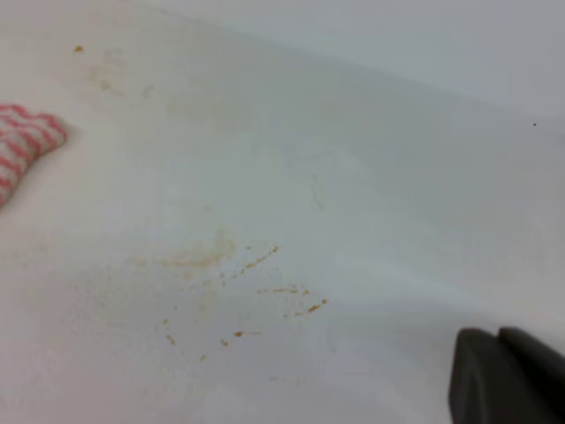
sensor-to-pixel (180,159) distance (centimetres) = 37.5
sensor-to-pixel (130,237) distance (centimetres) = 31.1
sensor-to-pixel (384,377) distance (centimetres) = 26.2
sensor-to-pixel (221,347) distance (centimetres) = 26.7
